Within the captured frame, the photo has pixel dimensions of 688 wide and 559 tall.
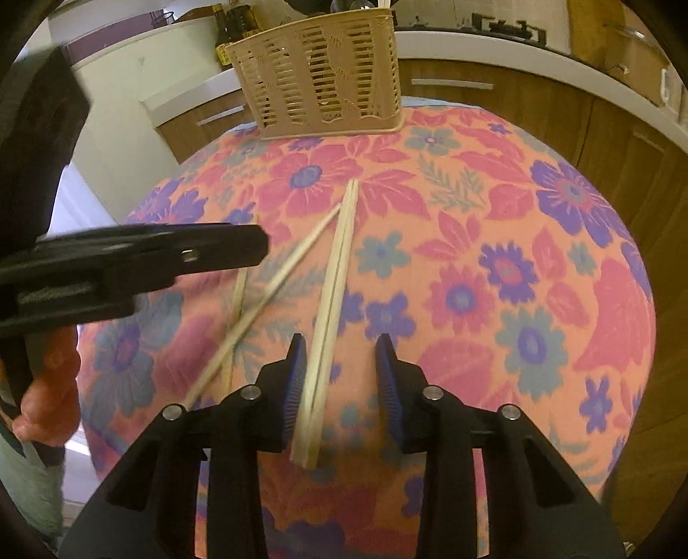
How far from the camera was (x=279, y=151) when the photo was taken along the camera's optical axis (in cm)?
27.8

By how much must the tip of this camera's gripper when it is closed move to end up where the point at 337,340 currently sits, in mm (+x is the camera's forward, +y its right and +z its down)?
(9, -4, -4)

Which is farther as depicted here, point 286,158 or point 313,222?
point 286,158

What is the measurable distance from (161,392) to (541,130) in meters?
0.664

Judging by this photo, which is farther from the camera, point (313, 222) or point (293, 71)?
point (293, 71)

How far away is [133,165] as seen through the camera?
0.462 metres

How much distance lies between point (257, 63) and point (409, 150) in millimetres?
198

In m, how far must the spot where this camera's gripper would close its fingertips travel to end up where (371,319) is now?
0.024

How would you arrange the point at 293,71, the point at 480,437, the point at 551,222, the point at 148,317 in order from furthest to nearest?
1. the point at 293,71
2. the point at 148,317
3. the point at 551,222
4. the point at 480,437

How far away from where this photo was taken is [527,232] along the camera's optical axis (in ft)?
0.499

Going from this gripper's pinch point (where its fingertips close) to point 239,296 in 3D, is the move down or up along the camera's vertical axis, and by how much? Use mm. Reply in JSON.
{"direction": "up", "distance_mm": 26}

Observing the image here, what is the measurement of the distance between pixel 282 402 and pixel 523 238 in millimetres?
176

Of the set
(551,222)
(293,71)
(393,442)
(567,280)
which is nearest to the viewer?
(393,442)

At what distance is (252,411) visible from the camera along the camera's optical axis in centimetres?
7.1

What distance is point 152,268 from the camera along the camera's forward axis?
75 mm

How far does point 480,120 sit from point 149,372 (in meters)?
0.428

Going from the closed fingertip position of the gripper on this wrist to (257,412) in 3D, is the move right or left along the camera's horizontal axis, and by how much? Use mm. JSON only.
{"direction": "left", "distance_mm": 28}

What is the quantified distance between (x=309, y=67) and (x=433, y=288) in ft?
0.823

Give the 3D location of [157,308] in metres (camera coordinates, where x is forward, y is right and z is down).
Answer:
(0.179, -0.153, 0.023)

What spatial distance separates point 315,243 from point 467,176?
0.140 metres

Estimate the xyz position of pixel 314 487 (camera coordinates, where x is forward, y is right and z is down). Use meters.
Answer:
(0.096, -0.013, 0.098)

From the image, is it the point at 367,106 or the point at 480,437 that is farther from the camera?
the point at 367,106

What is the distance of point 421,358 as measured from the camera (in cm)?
12.4

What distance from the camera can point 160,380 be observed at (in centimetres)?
14.1

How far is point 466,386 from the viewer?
0.111 meters

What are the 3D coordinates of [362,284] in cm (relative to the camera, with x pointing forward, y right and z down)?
(15.5, 1.2, 0.3)

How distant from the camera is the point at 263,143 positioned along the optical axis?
30.5cm
